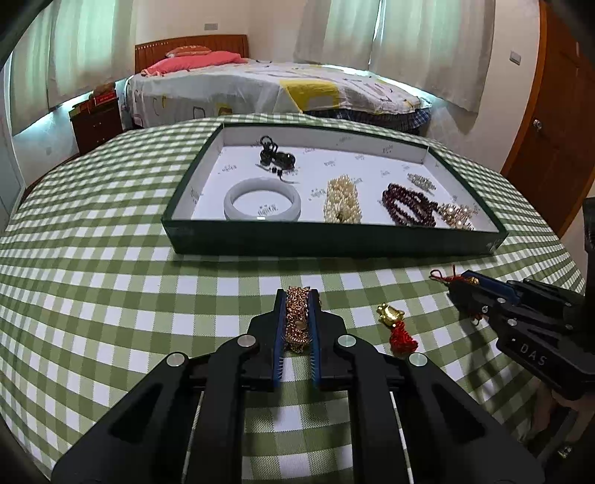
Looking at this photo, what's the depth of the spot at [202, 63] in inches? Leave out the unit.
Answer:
55.1
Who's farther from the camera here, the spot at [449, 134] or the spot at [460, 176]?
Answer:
spot at [449, 134]
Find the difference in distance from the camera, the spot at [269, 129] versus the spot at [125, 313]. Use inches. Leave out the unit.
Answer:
6.8
